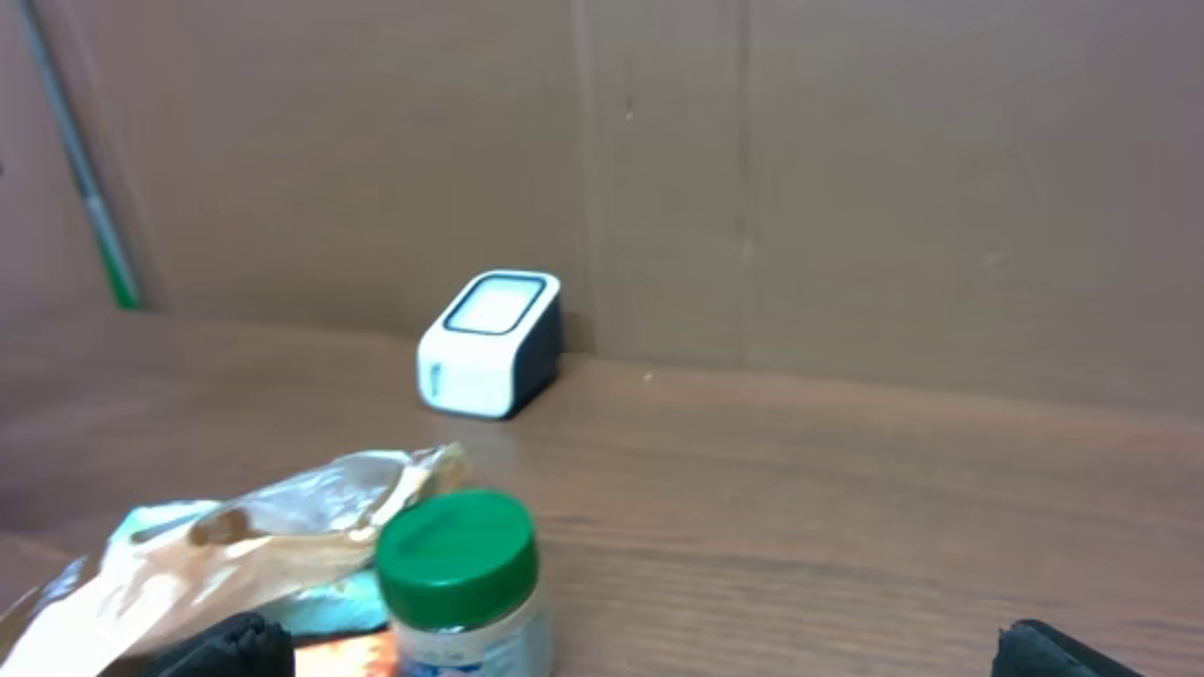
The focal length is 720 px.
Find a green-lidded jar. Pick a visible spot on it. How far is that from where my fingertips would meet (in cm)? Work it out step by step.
Where the fingertips would meet: pixel (653, 656), depth ≈ 9.5 cm
Green-lidded jar: pixel (457, 552), depth ≈ 28.7 cm
Ahead = object depth - fingertip depth = 28.7 - 9.5 = 19.2 cm
Right of the fingertips ≈ -7.9 cm
Down from the fingertips ≈ 2.9 cm
Total distance = √(ahead² + right² + down²) = √(19.2² + (-7.9)² + 2.9²) = 21.0 cm
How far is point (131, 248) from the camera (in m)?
0.920
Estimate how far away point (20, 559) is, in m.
0.434
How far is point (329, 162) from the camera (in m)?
0.742
